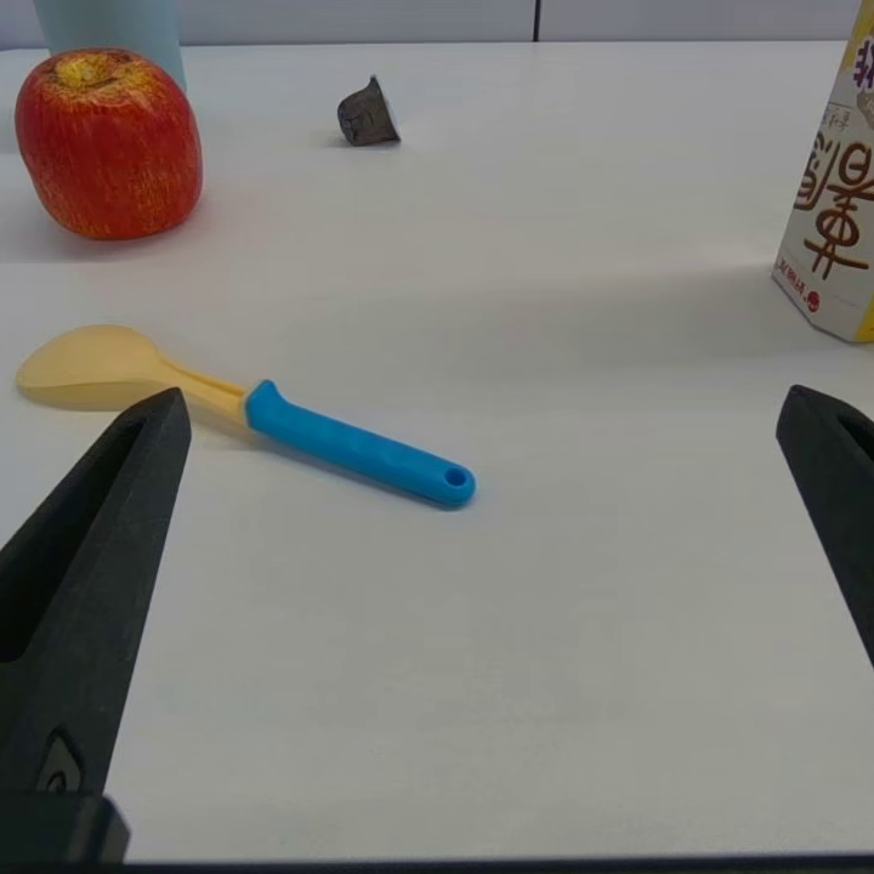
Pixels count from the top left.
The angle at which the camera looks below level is 42°.
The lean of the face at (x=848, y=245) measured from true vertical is 4°.
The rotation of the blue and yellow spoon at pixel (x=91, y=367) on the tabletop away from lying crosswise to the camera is 19°.
